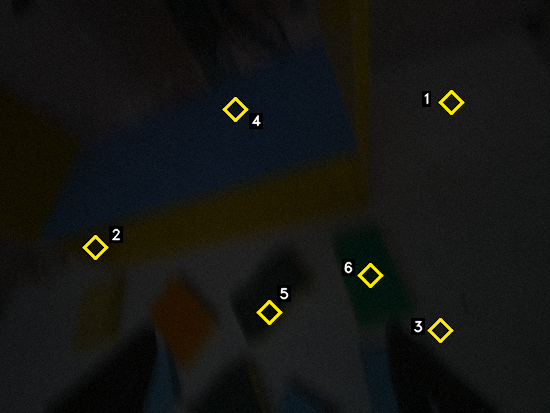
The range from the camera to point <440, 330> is twenty-seven centimetres.
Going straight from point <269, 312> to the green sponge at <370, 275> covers fourteen centimetres.
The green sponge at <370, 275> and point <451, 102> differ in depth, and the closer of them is the green sponge at <370, 275>.
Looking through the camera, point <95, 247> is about forty-four centimetres away.
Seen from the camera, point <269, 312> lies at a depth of thirty-one centimetres.
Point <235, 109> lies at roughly thirty-three centimetres from the camera.
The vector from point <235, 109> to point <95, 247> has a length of thirty-seven centimetres.
